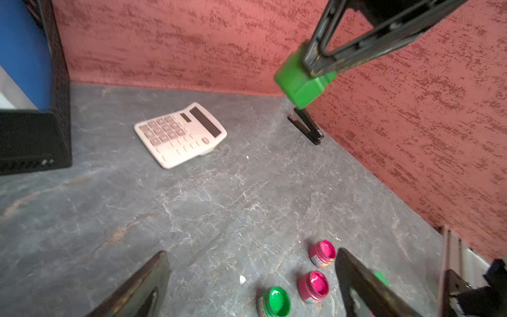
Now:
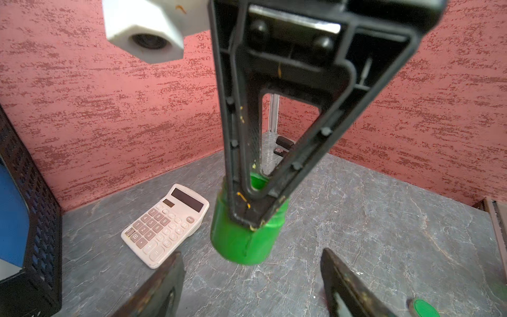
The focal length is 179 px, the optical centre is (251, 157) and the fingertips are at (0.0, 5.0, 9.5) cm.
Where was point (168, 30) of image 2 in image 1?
out of view
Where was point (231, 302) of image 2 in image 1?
[232, 220]
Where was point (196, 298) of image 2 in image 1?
[201, 205]
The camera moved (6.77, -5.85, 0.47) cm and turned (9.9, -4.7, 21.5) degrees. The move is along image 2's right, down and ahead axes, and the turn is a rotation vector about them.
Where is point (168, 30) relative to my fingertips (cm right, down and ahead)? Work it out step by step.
Match in image 1: out of view, so can't triangulate
Estimated depth ≈ 9.5 cm
Right of the camera ≈ -4.4 cm
Down from the camera ≈ -6.3 cm
Offset = (right, down, depth) - fingertips = (-4.4, -6.3, 9.5) - (0.0, 5.0, 9.5) = (-4.4, -11.3, 0.0) cm
Would the fingertips close on that exact spot? no
